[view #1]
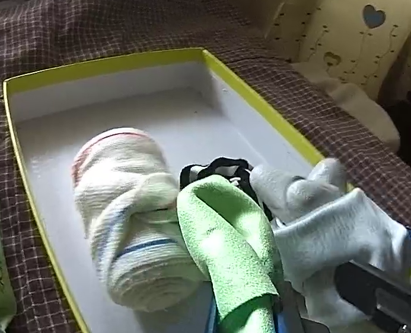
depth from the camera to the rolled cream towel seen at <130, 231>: 5 inches
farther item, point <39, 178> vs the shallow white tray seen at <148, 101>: the shallow white tray seen at <148, 101>
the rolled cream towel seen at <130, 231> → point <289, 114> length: 8 inches
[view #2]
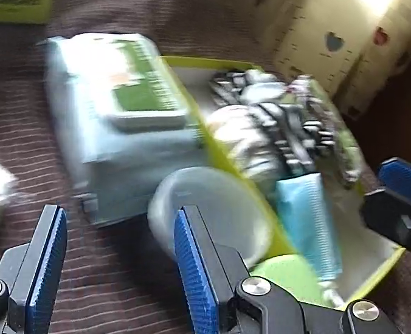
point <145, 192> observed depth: 9 inches
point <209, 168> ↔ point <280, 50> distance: 31 inches
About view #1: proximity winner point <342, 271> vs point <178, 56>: point <342, 271>
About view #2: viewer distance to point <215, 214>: 8 inches
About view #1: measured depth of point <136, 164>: 6 inches
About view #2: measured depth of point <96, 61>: 10 inches
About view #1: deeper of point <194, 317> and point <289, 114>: point <289, 114>
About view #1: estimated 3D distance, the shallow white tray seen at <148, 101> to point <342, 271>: 7 inches
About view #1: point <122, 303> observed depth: 5 inches
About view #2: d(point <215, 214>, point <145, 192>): 2 inches
